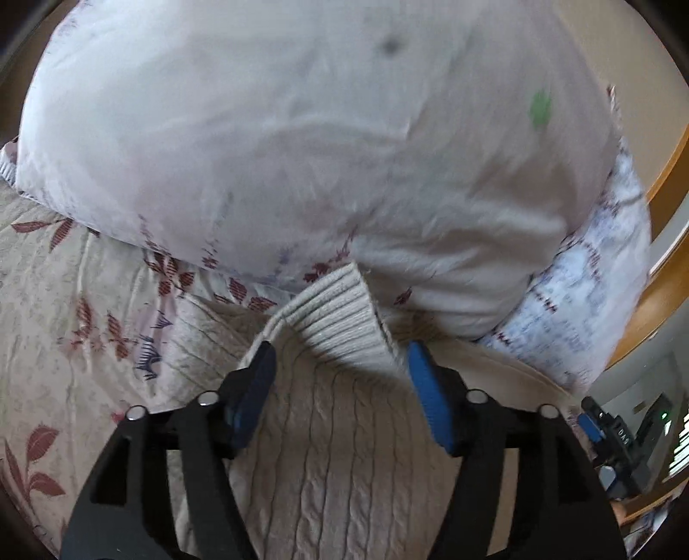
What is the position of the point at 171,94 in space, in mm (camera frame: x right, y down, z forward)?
(-66, -72, 66)

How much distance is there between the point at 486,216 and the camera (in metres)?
0.12

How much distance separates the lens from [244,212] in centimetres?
10.7

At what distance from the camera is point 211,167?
0.292 ft

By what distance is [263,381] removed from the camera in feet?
0.30

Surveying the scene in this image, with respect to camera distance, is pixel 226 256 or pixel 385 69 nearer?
pixel 385 69

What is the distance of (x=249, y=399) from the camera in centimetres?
7.7

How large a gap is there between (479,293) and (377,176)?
0.13 metres

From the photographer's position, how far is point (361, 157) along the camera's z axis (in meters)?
0.09

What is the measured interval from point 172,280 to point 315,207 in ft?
0.35

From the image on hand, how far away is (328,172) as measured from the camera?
3.84 inches

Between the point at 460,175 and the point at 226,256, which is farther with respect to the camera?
the point at 226,256

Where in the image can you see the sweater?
(336, 452)

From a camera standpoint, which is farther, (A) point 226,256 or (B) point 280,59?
(A) point 226,256

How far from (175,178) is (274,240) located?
0.06 metres

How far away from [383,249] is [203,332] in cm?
9.9

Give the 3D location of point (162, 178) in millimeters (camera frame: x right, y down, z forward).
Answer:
(-78, -44, 88)

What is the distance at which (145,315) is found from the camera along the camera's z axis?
4.80 inches
